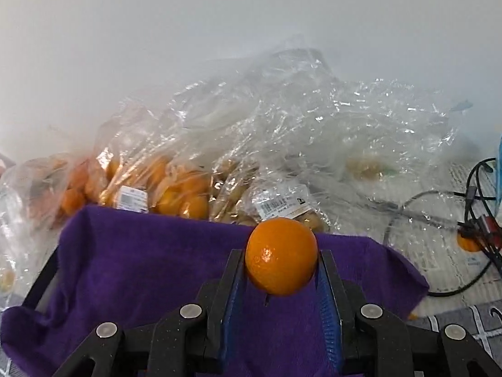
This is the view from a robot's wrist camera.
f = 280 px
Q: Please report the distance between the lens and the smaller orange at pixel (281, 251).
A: It's roughly 10.3 cm from the lens.
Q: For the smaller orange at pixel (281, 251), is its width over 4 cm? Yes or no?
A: no
